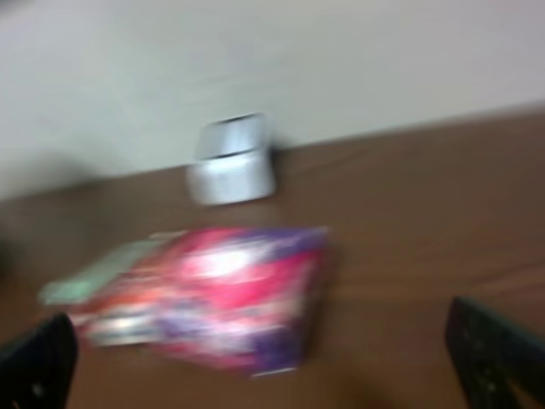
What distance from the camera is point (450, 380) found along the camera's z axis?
238 millimetres

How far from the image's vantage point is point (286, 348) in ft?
0.843

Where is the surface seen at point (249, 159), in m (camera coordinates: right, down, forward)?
(-0.031, -0.058, 0.473)

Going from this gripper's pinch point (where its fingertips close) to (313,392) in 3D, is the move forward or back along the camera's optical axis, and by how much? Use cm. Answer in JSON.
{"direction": "forward", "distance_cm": 16.1}

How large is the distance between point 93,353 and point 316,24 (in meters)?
0.483

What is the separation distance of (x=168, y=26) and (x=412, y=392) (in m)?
0.558

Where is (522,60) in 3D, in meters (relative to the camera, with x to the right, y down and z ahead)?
(0.316, -0.182, 0.481)

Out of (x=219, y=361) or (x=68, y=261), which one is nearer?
(x=219, y=361)

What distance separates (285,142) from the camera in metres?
0.617

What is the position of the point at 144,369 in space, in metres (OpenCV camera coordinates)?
(-0.111, 0.144, 0.313)

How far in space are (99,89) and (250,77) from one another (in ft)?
0.929

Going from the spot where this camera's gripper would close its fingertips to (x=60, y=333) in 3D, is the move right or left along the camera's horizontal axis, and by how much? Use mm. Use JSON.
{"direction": "left", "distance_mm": 45}

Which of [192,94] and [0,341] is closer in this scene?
[0,341]

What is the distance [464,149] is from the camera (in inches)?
17.98

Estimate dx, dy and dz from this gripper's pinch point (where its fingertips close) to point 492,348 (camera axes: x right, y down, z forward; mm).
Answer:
(52, -4, -15)

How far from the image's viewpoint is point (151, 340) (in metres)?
0.325

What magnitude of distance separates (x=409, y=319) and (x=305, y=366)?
3.35 inches

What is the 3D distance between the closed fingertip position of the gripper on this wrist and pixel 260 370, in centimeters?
20.7

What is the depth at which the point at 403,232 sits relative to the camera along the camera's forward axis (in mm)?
365

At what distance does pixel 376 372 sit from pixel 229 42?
479mm

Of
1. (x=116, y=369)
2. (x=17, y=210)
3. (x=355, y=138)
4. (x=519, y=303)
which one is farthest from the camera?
(x=17, y=210)

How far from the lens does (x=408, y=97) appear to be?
53.6cm

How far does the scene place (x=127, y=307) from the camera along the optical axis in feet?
1.108

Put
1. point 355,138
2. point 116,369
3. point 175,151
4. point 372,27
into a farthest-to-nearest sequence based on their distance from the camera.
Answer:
point 175,151
point 355,138
point 372,27
point 116,369

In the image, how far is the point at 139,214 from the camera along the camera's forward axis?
22.62 inches

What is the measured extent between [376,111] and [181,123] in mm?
326

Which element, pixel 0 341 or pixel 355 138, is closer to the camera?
pixel 0 341
